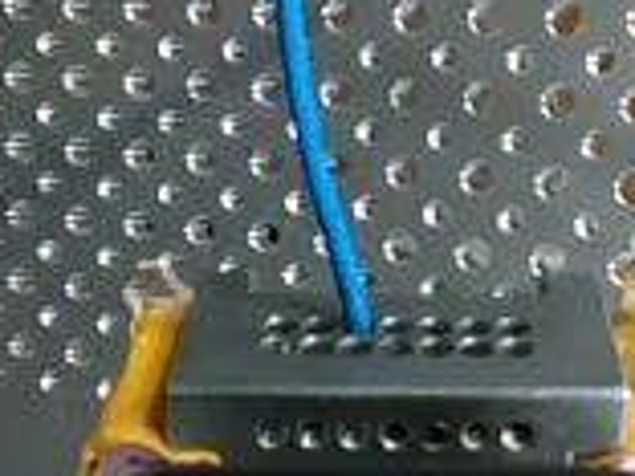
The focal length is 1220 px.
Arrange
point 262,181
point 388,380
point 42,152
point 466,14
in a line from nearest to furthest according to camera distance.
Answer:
point 388,380 < point 466,14 < point 262,181 < point 42,152

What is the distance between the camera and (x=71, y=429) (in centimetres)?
36.9

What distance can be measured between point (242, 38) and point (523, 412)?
0.237m

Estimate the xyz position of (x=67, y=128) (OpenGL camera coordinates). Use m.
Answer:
(-0.072, 0.032, -0.358)

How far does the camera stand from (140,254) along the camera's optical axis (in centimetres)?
35.2

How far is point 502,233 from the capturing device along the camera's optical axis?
0.309m

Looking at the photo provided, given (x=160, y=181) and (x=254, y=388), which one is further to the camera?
(x=160, y=181)

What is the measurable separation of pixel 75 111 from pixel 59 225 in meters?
0.034

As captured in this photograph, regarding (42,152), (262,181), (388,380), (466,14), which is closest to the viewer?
(388,380)

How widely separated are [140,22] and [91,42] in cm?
1.6

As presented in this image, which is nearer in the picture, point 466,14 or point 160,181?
point 466,14

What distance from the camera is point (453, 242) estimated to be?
12.38 inches

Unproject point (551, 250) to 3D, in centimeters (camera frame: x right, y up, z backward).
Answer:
(5.9, -0.3, -30.5)

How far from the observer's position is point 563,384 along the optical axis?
109mm

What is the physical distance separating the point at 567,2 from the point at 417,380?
20.5 centimetres

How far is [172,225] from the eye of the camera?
0.347 metres

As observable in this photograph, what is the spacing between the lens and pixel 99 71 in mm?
351

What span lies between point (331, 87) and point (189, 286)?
0.071m

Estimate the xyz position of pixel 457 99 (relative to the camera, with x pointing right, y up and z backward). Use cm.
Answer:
(3.6, 3.5, -31.0)

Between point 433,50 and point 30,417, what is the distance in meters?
0.167

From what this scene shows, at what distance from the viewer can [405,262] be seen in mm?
321

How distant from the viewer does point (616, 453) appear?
110mm

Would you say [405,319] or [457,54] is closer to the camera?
[405,319]
